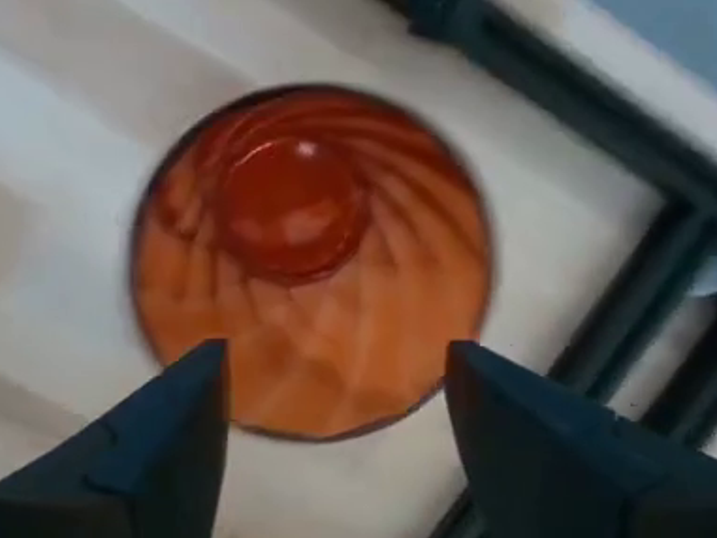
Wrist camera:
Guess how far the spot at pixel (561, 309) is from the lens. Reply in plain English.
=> The depth is 0.292 meters.
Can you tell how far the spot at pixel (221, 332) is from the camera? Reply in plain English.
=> 0.262 meters, roughly.
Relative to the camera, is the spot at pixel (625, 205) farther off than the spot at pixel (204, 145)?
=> Yes.
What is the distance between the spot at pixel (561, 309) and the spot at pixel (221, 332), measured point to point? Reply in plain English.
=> That's roughly 0.156 meters.
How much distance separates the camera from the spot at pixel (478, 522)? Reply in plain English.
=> Estimated at 0.294 meters.
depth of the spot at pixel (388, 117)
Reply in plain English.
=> Approximately 0.255 meters.
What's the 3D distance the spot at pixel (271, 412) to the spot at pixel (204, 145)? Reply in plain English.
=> The distance is about 0.121 meters.
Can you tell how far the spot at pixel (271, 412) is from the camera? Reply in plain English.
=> 0.273 meters.
